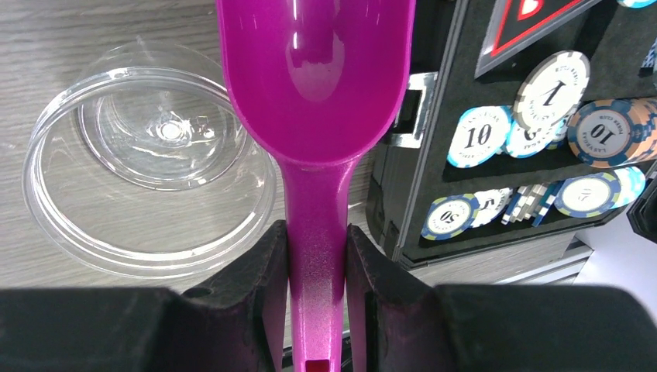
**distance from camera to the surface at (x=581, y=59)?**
15.5 centimetres

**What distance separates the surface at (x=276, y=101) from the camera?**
11.4 centimetres

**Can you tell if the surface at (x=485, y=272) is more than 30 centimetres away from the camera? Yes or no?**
yes

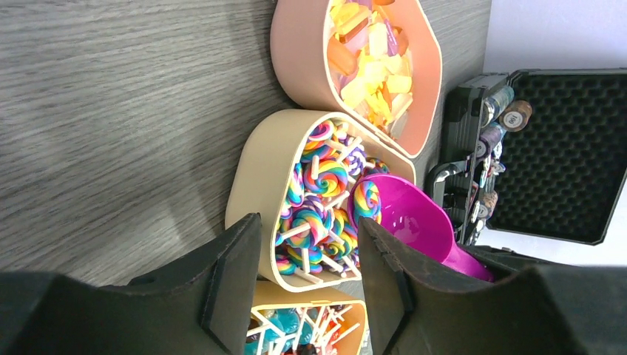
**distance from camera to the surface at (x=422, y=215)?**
27.1 centimetres

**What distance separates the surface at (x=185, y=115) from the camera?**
14.7 centimetres

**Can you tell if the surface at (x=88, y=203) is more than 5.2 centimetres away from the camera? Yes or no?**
yes

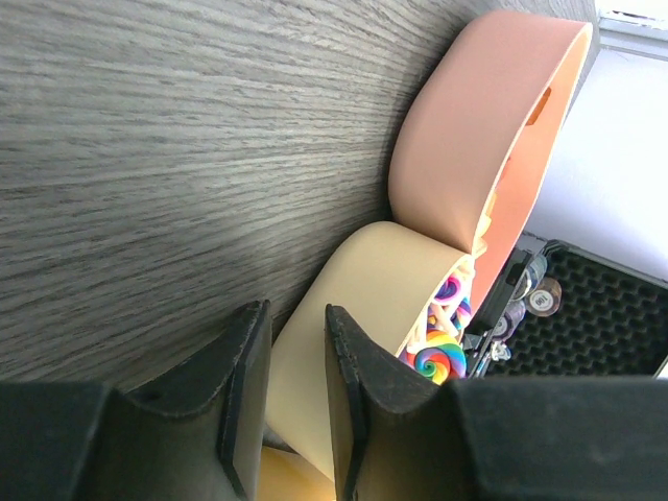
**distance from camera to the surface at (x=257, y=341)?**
10.7 centimetres

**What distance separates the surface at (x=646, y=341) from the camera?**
65.9 centimetres

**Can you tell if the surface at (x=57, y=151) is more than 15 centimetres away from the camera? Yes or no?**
no

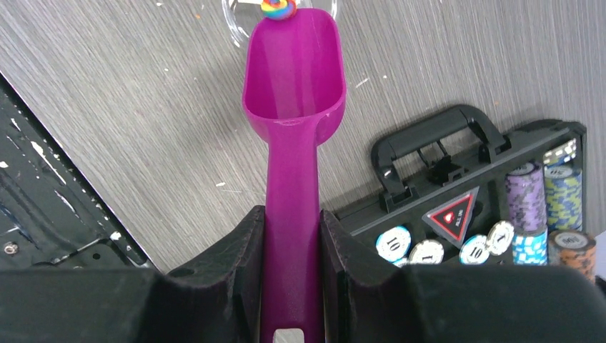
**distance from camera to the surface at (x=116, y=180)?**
27.4 centimetres

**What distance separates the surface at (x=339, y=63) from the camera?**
18.1 centimetres

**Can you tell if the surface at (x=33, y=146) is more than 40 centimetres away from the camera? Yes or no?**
no

